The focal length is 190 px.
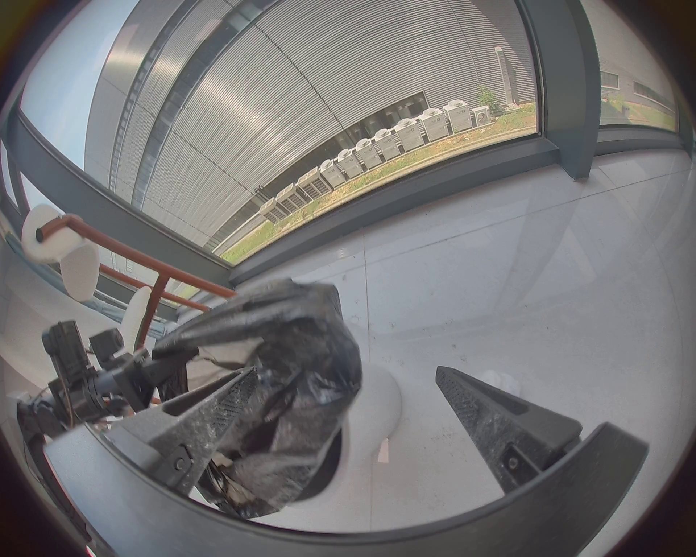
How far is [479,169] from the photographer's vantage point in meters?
0.384

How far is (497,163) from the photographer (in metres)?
0.359

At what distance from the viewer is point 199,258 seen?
78.9 cm

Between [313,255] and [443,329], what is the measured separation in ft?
1.600

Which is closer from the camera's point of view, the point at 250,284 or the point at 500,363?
the point at 500,363

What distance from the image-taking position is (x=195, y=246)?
0.772m

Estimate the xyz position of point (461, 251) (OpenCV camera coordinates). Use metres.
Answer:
(0.262, -0.064, 0.385)

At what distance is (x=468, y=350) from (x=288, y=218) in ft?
2.318

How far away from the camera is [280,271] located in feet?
2.458

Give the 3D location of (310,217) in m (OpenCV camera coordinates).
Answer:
(-0.134, -0.229, 0.669)

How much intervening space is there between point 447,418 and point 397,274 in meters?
0.331

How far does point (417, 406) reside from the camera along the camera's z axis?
306 millimetres

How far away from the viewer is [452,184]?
0.432 m

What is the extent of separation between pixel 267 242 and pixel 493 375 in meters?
0.874

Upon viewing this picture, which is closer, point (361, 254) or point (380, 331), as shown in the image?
point (380, 331)

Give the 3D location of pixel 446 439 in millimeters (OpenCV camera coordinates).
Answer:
(180, 290, 251)

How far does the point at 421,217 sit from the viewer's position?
0.484m

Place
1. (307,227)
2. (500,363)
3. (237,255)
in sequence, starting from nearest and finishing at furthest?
(500,363) → (307,227) → (237,255)

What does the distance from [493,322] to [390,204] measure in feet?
1.304

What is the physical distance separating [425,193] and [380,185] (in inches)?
5.88

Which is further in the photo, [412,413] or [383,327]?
[383,327]

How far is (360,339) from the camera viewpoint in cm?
43.8

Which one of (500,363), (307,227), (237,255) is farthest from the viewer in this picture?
(237,255)
